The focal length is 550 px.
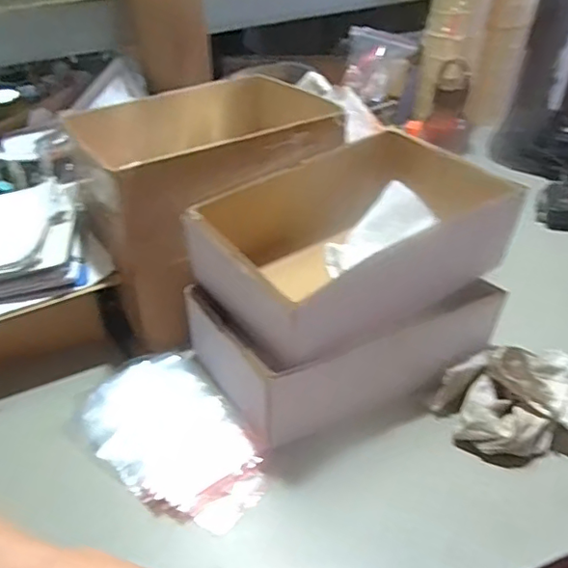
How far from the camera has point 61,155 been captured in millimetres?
884

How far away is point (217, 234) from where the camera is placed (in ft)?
1.891

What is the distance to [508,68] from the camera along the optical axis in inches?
50.99

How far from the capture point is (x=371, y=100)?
49.25 inches

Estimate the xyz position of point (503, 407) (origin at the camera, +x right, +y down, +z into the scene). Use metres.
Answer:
(0.229, 0.134, 0.600)

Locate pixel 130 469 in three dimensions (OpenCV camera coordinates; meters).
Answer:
(-0.160, 0.193, 0.534)

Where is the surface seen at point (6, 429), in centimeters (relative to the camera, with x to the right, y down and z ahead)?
(-32.0, 16.7, 58.0)

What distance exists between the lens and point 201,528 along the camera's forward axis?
0.485m

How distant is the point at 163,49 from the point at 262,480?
73.0cm

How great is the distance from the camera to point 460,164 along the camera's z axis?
27.49 inches

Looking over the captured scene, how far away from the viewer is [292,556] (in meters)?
0.468

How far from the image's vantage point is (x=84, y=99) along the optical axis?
1065 mm

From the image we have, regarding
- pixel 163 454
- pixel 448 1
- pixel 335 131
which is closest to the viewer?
pixel 163 454

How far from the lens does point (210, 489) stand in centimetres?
51.3

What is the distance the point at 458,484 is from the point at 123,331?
0.454 meters

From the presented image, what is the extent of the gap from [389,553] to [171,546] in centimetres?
19.9

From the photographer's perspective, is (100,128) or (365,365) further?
(100,128)

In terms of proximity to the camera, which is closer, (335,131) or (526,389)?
(526,389)

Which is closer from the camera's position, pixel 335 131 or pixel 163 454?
pixel 163 454

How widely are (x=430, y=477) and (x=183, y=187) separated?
1.352 ft

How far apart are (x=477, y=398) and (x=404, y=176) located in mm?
277

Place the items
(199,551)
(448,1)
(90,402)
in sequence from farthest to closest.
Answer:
1. (448,1)
2. (90,402)
3. (199,551)

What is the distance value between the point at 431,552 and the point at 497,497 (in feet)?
0.315
